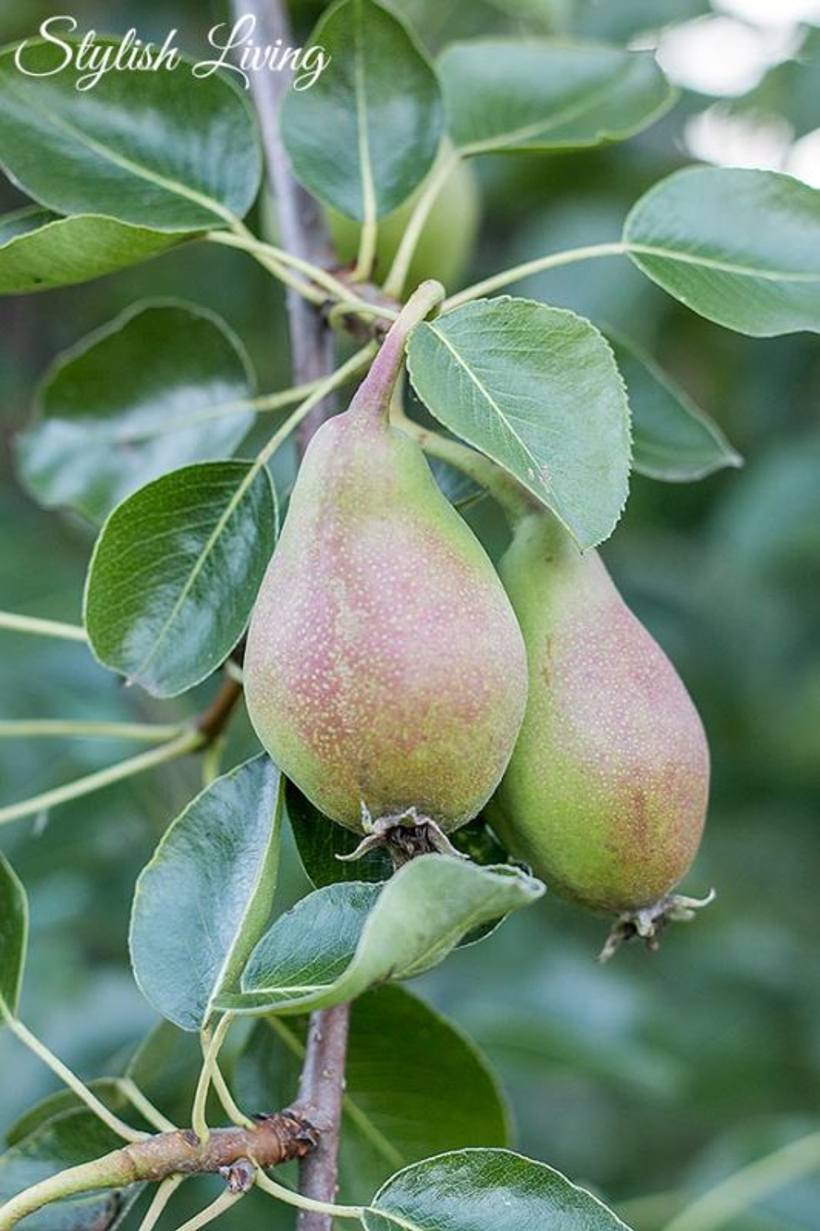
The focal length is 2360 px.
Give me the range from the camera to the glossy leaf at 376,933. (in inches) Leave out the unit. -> 12.9
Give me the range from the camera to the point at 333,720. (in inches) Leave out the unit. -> 14.0
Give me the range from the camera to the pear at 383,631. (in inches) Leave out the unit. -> 14.1
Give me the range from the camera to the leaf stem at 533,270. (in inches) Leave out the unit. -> 17.3
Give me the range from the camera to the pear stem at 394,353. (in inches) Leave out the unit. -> 15.0
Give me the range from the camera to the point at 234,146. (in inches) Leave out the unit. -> 18.0
